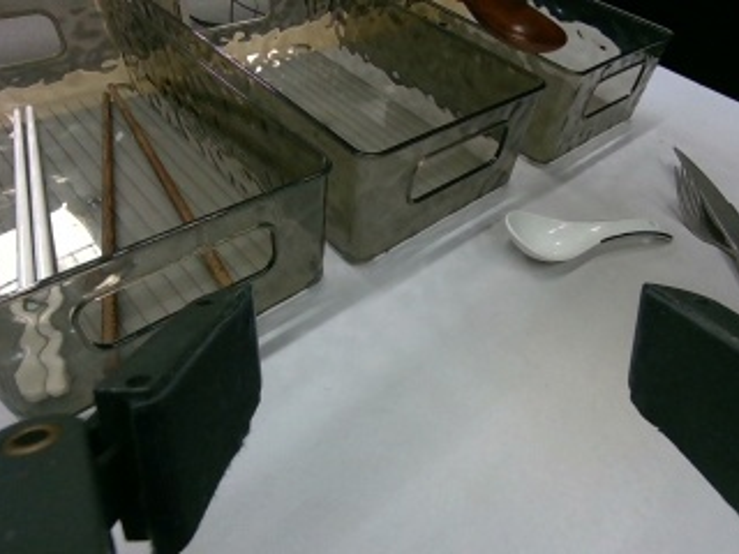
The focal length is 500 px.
range to the spot at pixel (190, 155): 0.347 metres
range to the white ceramic spoon at pixel (573, 231): 0.317 metres
range to the spot at pixel (633, 414): 0.240 metres
range to the spot at pixel (520, 218): 0.313 metres
